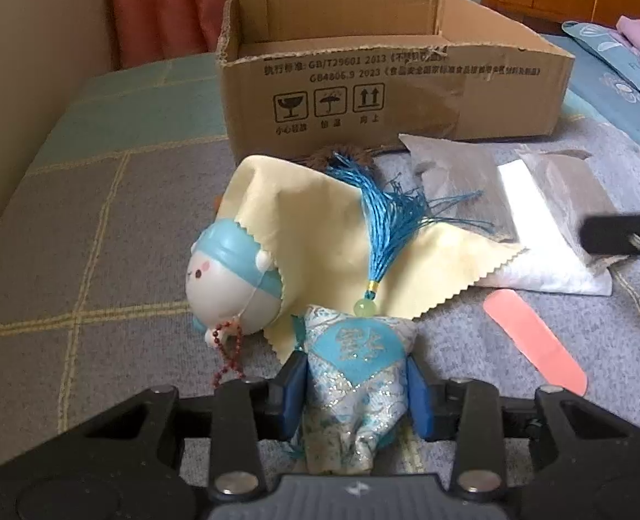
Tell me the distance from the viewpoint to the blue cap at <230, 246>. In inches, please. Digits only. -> 6.1
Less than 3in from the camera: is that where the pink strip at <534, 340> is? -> Nope
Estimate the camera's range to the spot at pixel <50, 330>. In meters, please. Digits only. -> 0.180
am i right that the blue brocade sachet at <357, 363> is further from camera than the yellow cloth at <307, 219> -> Nope
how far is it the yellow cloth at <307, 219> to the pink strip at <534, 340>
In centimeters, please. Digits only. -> 11.7
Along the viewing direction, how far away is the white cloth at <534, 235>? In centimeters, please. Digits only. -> 21.2
